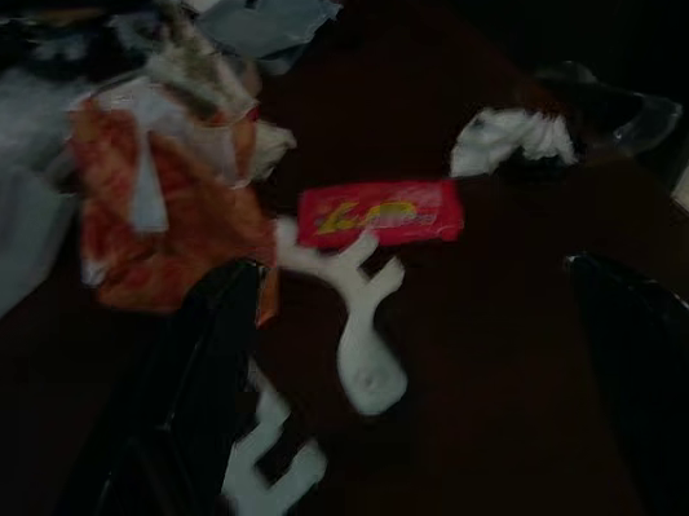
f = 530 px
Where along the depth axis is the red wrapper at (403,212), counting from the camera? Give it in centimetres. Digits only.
25.3
